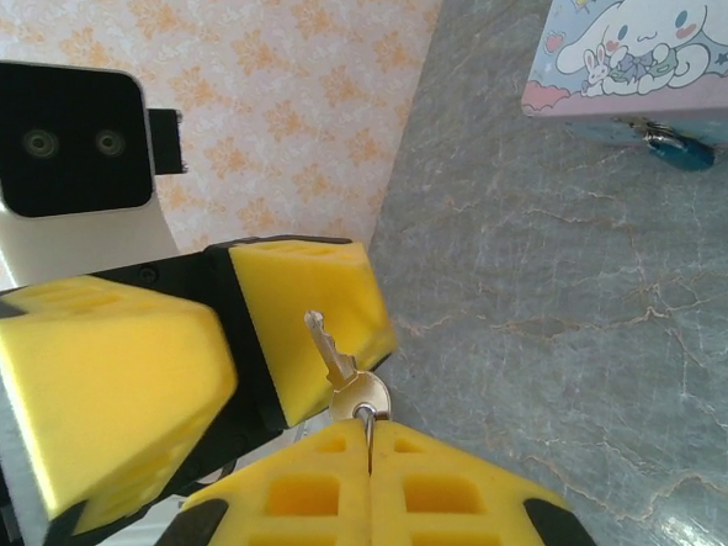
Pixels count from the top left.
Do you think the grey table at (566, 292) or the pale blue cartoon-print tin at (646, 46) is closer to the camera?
The pale blue cartoon-print tin is nearer the lens.
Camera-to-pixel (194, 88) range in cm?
Around 62.2 centimeters.
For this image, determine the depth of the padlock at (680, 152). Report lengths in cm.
Maybe 27.4 centimeters.
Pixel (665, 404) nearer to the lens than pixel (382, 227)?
Yes
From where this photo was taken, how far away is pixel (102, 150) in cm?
Pixel (102, 150) sits about 14.9 centimeters away.
